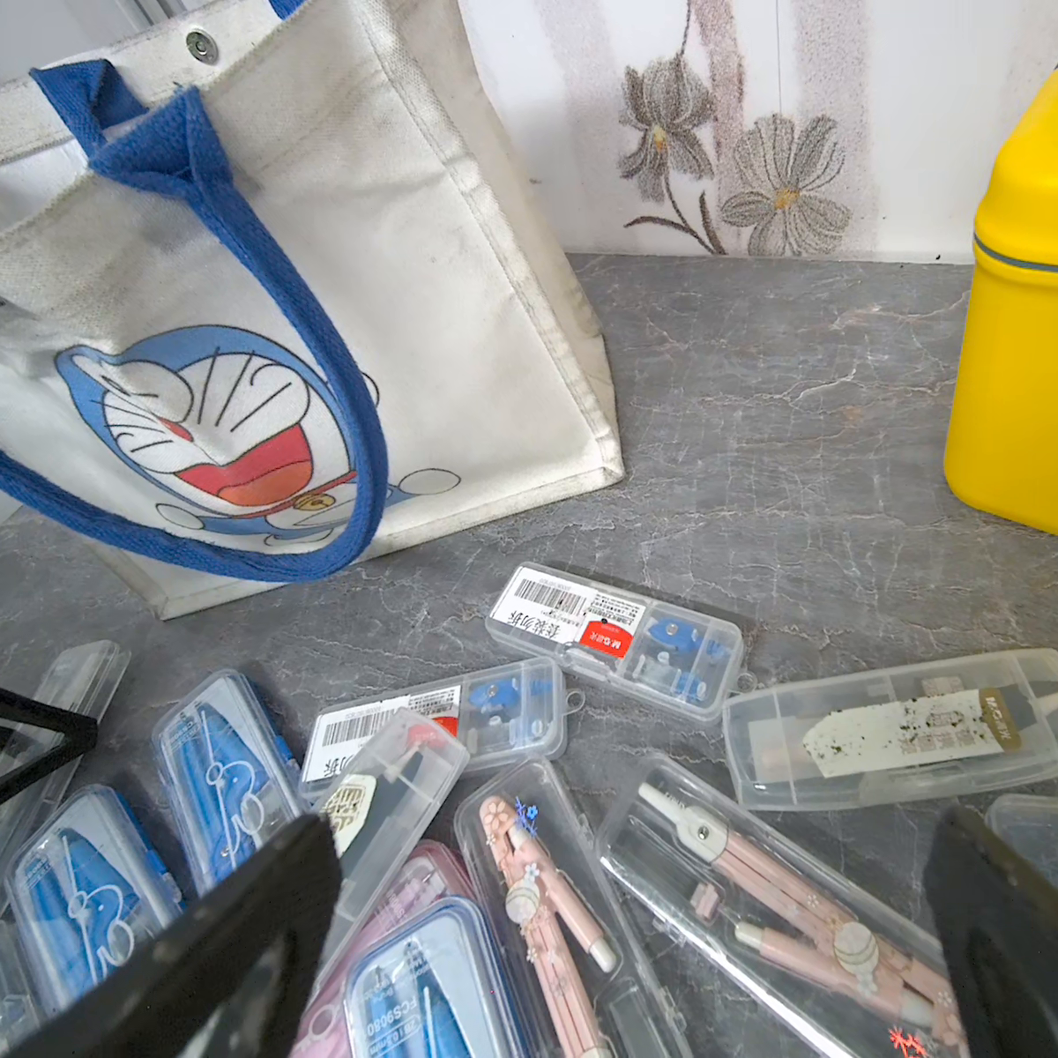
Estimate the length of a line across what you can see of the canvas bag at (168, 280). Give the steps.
True size ≈ 27.8 cm
Opposite edges: (86, 59), (281, 581)
Size in pixels = √((281 - 86)² + (581 - 59)²) = 557 px
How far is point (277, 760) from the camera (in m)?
0.293
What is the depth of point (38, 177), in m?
0.326
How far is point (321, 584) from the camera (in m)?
0.378
